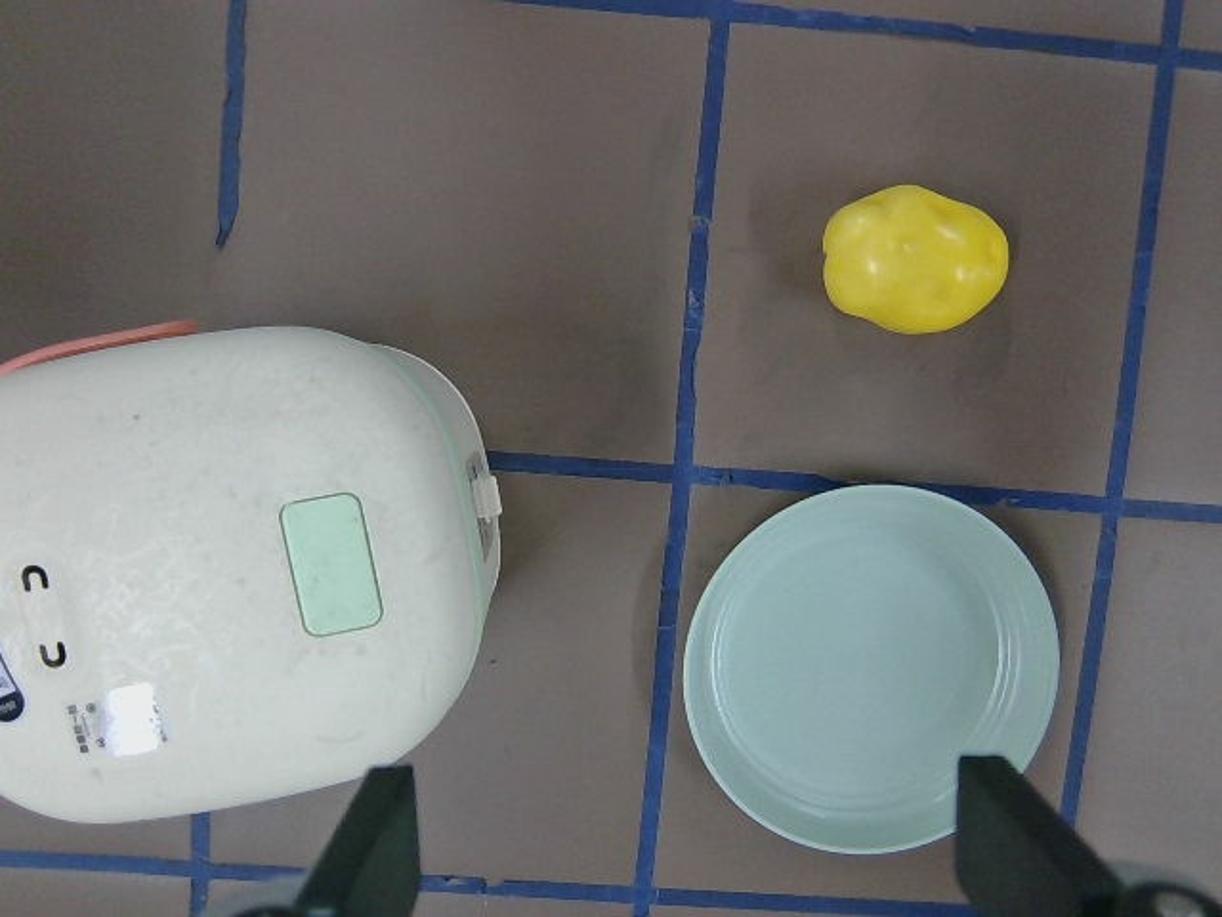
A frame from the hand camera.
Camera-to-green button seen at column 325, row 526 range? 0.286 metres
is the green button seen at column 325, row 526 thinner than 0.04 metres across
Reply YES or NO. YES
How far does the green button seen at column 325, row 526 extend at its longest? 0.045 metres
